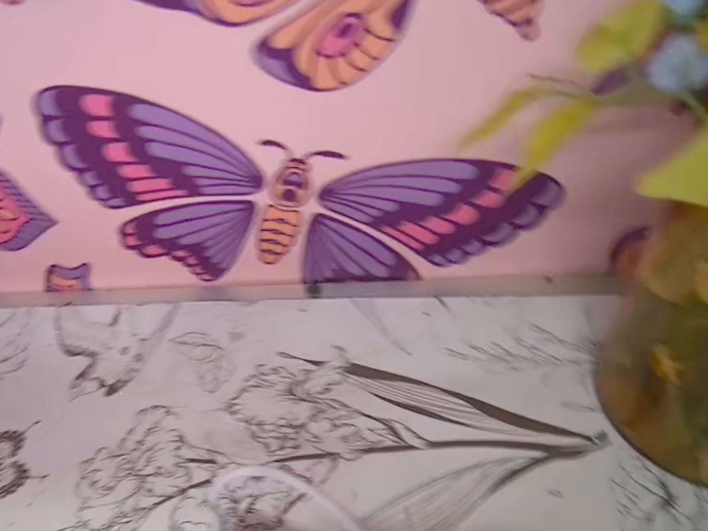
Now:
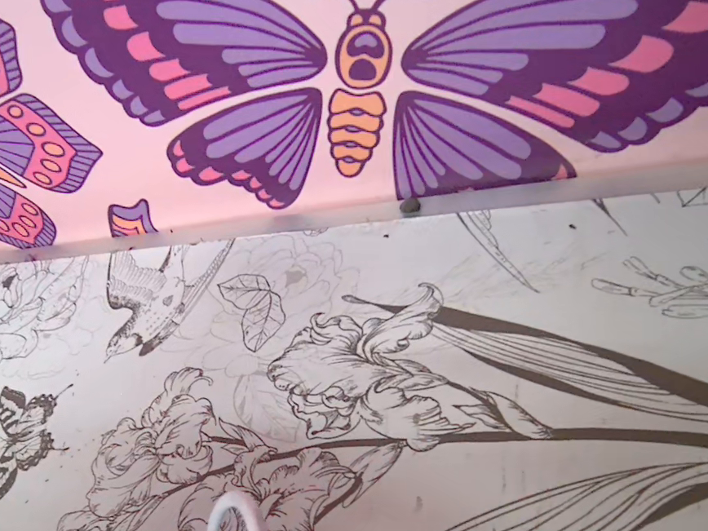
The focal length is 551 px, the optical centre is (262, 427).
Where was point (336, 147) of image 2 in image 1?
[262, 242]
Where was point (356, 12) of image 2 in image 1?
[290, 159]
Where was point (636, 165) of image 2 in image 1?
[455, 276]
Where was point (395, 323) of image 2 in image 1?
[320, 373]
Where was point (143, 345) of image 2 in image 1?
[107, 387]
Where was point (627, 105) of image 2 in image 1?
[452, 241]
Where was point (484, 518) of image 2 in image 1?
[398, 500]
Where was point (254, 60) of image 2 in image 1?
[209, 176]
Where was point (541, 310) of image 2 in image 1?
[414, 366]
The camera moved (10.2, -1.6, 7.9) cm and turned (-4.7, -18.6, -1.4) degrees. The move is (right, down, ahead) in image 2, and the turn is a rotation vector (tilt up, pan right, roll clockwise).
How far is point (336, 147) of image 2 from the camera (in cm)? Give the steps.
In image 1: (262, 242)
Lens distortion: small, but non-square pixels can throw off triangulation
Depth by eye ~ 34.2 cm
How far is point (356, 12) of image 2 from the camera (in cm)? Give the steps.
In image 1: (290, 159)
Lens distortion: small, but non-square pixels can throw off triangulation
Depth by eye ~ 27.7 cm
